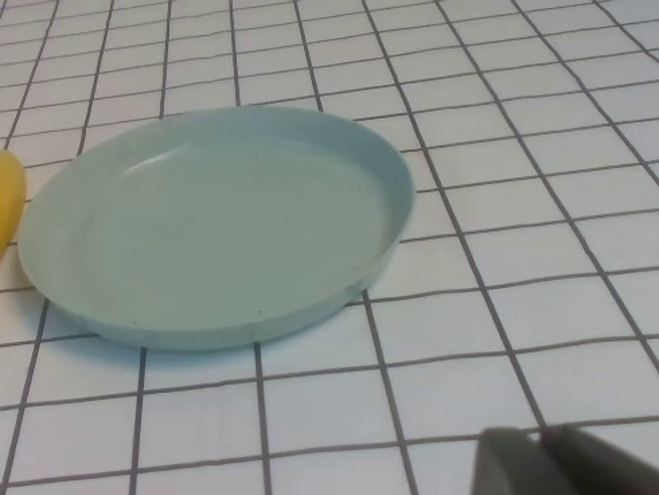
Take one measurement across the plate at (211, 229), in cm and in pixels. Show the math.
Actual size ≈ 18.5 cm
Opposite edges: (25, 267), (414, 189)
Apparent size = √((414 - 25)² + (267 - 189)²) = 397 px
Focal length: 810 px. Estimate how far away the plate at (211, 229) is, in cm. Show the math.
Distance = focal length × actual size / apparent size = 810 × 18.5 / 397 = 37.7 cm
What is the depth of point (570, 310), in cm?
33.1
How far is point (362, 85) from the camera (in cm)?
50.8
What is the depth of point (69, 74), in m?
0.579
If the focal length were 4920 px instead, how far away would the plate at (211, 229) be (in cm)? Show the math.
Distance = focal length × actual size / apparent size = 4920 × 18.5 / 397 = 229.3 cm
